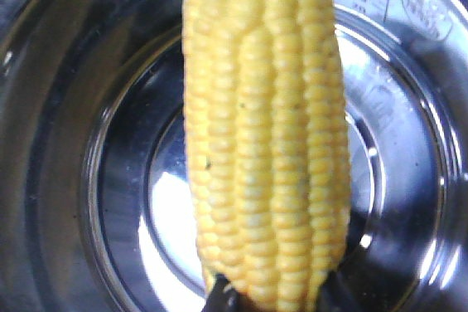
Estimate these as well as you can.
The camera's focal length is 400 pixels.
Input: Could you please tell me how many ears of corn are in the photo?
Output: Just one.
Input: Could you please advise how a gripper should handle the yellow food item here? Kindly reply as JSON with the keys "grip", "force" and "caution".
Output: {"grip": "close around the sides, across its narrower direction", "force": "gentle but firm", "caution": "avoid crushing the kernels or scraping the metal surface"}
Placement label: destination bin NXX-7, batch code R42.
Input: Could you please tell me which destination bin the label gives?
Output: Bin NXX-7.
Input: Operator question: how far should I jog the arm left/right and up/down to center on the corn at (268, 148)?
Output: Left 0.001 meters, up 0.049 meters
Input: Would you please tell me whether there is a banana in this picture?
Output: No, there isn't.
